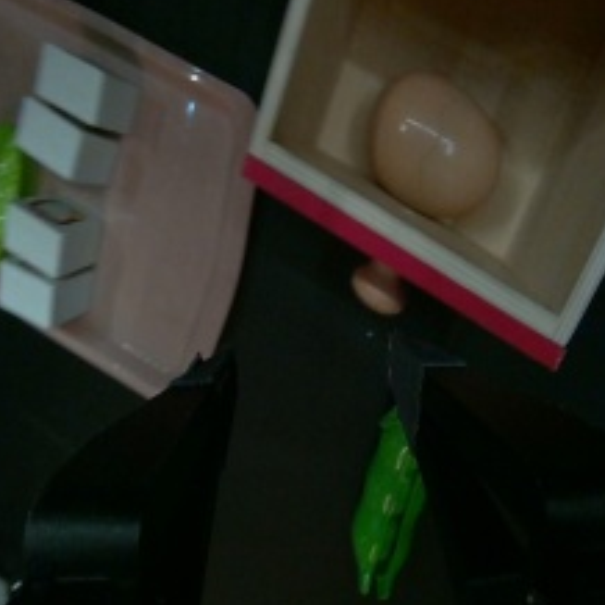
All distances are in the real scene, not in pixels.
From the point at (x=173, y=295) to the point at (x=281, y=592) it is 6 in.
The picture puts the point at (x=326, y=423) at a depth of 10 in.
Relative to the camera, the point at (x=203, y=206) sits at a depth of 9 in.
